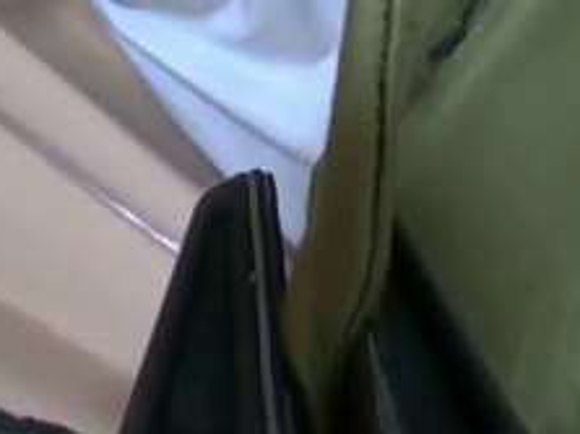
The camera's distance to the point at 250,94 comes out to 71 cm.
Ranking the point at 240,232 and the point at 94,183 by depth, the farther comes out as the point at 94,183.
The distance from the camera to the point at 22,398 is 76 cm.
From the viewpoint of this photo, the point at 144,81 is 71 cm away.
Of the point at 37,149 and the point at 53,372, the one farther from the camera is the point at 53,372.
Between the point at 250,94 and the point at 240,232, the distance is 60 cm.
